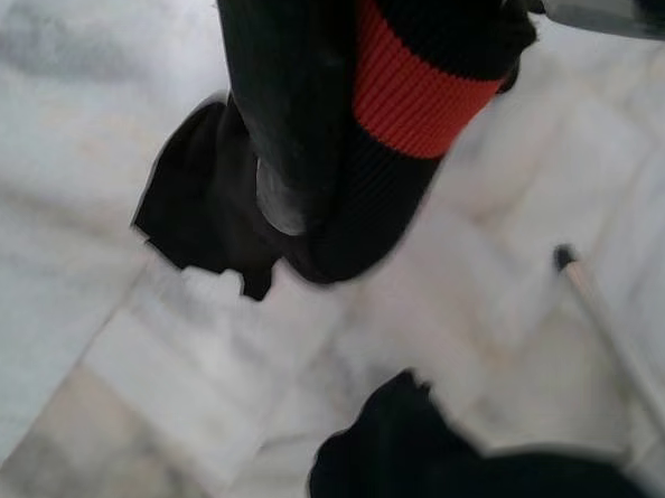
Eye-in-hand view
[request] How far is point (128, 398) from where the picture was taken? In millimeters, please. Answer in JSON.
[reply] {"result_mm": 658}
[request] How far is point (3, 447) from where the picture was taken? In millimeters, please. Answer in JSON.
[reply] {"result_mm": 655}
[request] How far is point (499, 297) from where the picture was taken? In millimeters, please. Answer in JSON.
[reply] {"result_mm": 679}
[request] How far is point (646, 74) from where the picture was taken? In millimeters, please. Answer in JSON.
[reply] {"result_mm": 642}
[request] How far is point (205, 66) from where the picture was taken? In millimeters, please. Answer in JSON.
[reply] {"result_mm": 588}
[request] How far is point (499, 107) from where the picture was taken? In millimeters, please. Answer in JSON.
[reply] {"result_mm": 633}
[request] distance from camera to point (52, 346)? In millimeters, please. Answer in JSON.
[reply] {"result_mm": 634}
